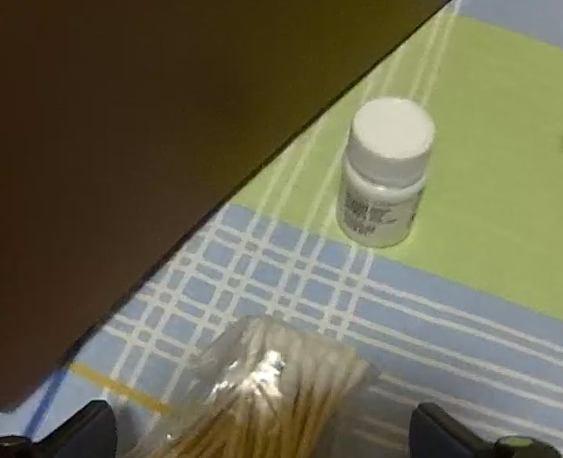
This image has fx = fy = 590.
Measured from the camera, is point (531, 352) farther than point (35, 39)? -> yep
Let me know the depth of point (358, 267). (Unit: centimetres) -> Looks like 19.2 cm.
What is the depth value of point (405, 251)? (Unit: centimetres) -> 19.6 cm.
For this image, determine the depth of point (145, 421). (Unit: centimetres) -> Estimated at 16.5 cm.
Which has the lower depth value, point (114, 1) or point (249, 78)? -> It's point (114, 1).
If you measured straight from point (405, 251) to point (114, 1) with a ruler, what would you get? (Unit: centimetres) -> Just about 12.7 cm.
